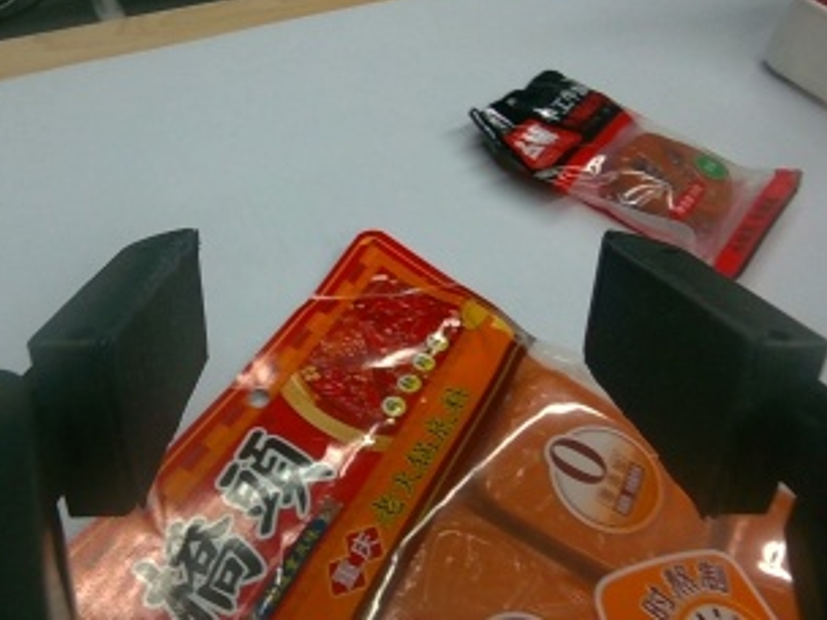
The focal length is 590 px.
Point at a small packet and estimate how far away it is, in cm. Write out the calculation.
Pixel: (700, 202)
Opposite edges: (504, 98), (769, 226)
Size in the image = sqrt((769 - 504)^2 + (226 - 98)^2) = 294 px
True size ≈ 14.9 cm
Distance from the camera = focal length * true size / size in the image = 590 * 14.9 / 294 = 29.9 cm
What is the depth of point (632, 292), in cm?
9.0
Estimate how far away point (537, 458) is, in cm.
19.4
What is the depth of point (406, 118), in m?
0.332
